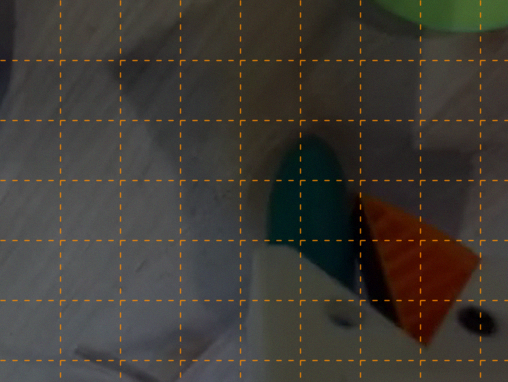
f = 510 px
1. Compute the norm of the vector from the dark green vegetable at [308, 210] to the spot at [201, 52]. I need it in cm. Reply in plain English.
I'd say 6.7 cm.
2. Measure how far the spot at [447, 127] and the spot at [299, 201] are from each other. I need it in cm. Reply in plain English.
I'd say 6.2 cm.
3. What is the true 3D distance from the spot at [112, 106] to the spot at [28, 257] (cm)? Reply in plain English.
They're about 7.1 cm apart.
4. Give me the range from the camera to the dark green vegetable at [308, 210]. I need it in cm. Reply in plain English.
Its depth is about 18.6 cm.
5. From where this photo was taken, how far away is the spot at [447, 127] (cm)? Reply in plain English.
Depth: 19.3 cm.
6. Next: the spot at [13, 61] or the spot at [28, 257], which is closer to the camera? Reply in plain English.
The spot at [13, 61] is the nearer one.
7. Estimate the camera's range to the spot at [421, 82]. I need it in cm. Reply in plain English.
That's 18.5 cm.
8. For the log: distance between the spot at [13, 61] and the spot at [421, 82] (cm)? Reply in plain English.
~14.1 cm
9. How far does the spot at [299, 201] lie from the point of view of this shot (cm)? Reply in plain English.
Close to 18.8 cm.
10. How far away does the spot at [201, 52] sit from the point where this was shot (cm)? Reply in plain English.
Somewhere near 17.4 cm.
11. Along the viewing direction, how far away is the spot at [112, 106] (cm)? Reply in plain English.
17.8 cm from the camera.
